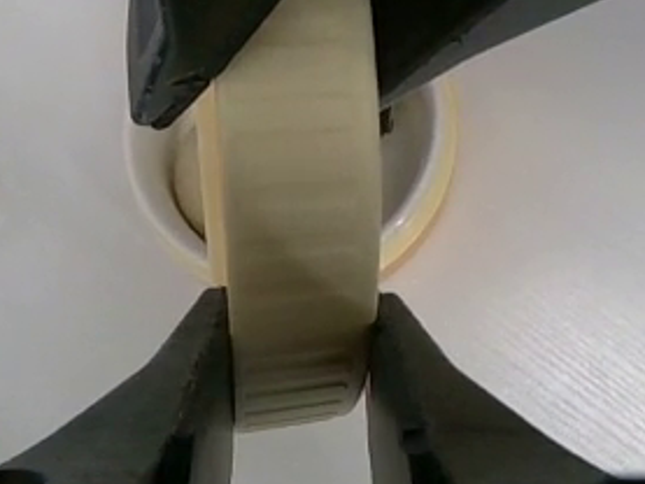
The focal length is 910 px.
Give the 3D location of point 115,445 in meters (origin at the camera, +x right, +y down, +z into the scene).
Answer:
(-0.020, 0.019, 0.087)

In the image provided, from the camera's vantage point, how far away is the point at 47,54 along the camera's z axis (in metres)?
0.38

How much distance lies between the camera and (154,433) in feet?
0.29

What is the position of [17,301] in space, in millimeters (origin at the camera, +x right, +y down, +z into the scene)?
(-123, 24, 366)

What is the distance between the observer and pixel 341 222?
11.8 cm

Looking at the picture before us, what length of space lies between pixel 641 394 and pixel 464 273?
0.07 metres

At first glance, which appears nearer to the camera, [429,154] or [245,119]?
[245,119]

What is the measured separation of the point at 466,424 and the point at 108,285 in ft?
0.94

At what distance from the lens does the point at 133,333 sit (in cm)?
35.6

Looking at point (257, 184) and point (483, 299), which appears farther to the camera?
point (483, 299)

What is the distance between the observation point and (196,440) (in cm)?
9.1

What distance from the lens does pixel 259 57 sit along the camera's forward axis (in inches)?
4.34

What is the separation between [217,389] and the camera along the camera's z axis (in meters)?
0.11

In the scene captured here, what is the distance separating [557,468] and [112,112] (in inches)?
12.56

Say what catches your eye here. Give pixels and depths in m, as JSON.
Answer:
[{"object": "lid", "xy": [299, 217], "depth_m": 0.116}]

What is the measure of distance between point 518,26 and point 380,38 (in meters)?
0.02

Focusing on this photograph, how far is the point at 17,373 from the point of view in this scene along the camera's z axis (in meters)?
0.36

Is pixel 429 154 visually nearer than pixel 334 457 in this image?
Yes
